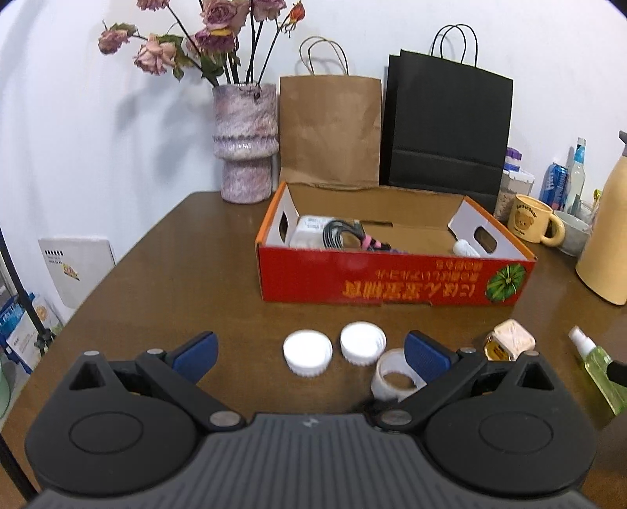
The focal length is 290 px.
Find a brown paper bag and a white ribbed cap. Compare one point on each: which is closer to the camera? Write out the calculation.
Brown paper bag: at (329, 117), depth ≈ 53.1 cm
White ribbed cap: at (308, 351), depth ≈ 24.0 cm
Depths: 24.0 < 53.1
Answer: white ribbed cap
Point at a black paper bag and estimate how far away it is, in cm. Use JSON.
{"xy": [447, 126], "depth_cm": 47.7}
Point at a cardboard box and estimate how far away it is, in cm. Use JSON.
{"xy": [421, 223], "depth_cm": 50.5}
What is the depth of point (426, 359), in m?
0.114
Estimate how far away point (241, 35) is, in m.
0.485
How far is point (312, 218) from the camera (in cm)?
40.9
